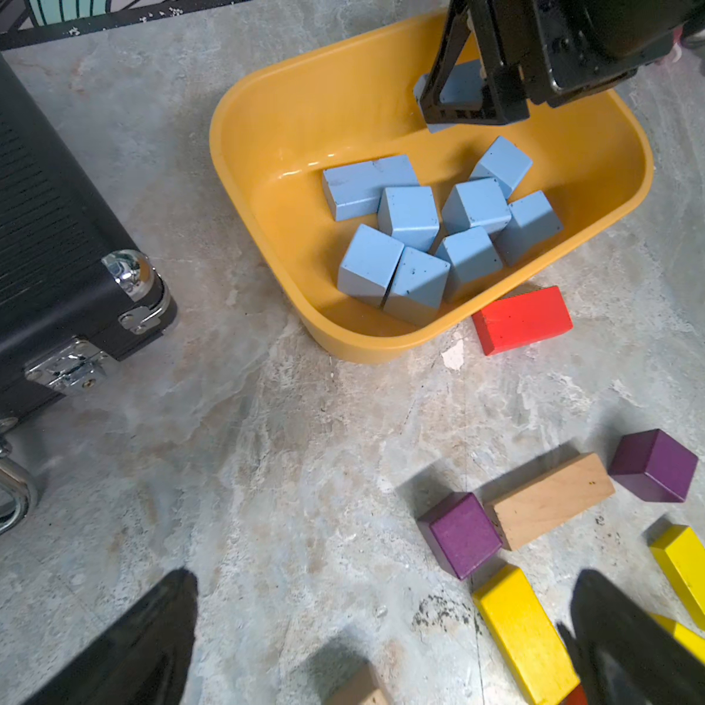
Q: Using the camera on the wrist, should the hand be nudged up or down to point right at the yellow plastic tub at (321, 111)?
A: Up.
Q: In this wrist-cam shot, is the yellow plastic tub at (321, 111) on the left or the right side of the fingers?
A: Left.
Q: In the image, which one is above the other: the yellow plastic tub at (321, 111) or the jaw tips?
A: The yellow plastic tub at (321, 111).
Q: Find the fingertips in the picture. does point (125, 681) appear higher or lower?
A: Lower.
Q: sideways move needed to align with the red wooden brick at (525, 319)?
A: 3.7 inches right.
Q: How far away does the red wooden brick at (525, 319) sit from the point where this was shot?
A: 10.2 inches.
